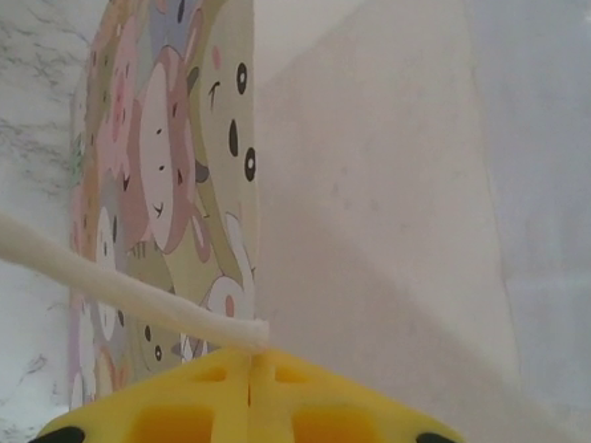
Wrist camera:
Operator: Which is the more distant of pixel (162, 267) and pixel (225, 300)?
Robot: Pixel (162, 267).
Operator: what is distance of pixel (67, 29) to the camera
(in mm)
Robot: 368 millimeters.
Operator: Calculate the distance from pixel (231, 378) to pixel (67, 55). (in mm)
Robot: 357 millimeters.
Operator: Which object lies further away from the lens, pixel (315, 410) or pixel (67, 55)?
Robot: Pixel (67, 55).
Operator: Tell me how far into the scene pixel (7, 78) sits, measured from the camera. (in mm)
Robot: 340 millimeters.
Operator: How long would a straight line from pixel (67, 29) to pixel (315, 410) be (mm)?
Robot: 381 millimeters.
